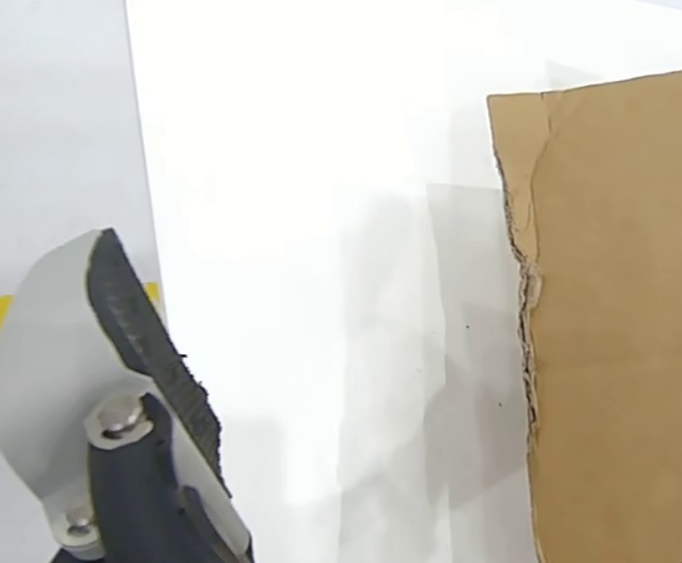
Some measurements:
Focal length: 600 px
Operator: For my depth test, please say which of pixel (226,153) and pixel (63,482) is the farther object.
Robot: pixel (226,153)
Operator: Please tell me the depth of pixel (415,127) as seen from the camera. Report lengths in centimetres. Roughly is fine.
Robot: 35
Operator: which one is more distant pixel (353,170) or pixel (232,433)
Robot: pixel (353,170)
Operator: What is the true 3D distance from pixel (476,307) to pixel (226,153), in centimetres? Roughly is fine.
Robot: 15
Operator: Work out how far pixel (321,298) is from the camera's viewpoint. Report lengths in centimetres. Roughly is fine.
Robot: 30
